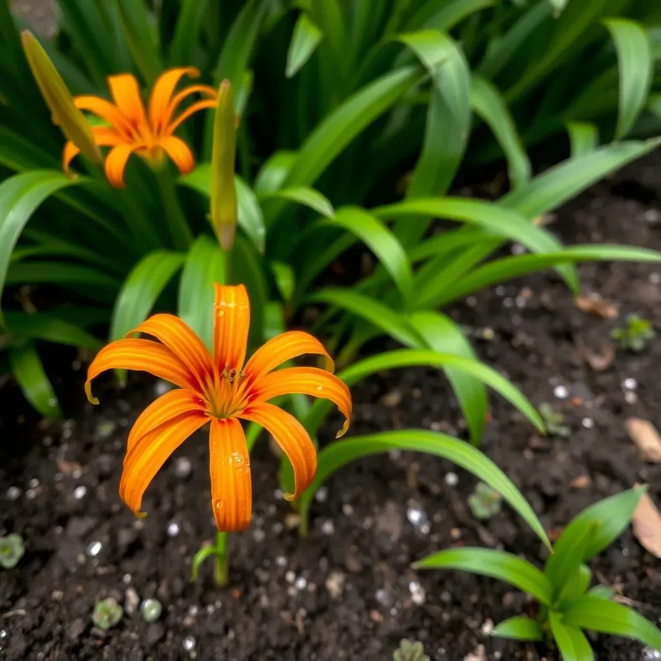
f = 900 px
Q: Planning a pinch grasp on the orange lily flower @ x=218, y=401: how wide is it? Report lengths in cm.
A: The orange lily flower @ x=218, y=401 has a width of 9.8 cm.
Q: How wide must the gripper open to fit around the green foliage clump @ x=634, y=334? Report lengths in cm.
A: To fit around the green foliage clump @ x=634, y=334, the fingers should spread 2.4 cm.
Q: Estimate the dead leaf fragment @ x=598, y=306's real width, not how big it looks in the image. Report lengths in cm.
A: The real width of the dead leaf fragment @ x=598, y=306 is roughly 1.3 cm.
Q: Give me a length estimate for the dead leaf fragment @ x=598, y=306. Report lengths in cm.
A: Physically, the dead leaf fragment @ x=598, y=306 is about 3.1 cm in length.
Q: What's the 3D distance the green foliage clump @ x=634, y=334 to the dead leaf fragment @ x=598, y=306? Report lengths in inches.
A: Taking depth into account, the green foliage clump @ x=634, y=334 and the dead leaf fragment @ x=598, y=306 are 1.4 in apart.
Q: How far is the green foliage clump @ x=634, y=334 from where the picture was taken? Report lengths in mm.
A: The camera is separated from the green foliage clump @ x=634, y=334 by 570 mm.
